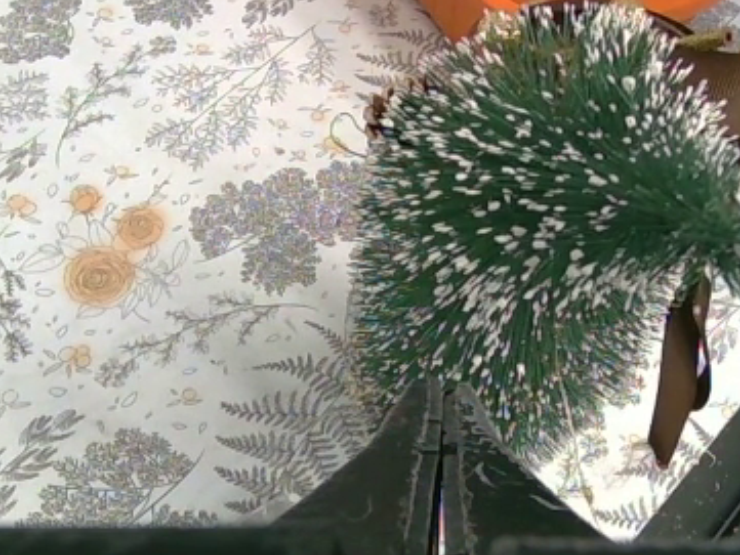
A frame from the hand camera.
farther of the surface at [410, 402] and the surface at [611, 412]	surface at [611, 412]
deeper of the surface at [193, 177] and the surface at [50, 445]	surface at [193, 177]
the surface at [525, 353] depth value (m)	0.201
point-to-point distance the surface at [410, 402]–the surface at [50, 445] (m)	0.370
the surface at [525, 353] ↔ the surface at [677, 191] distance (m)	0.108
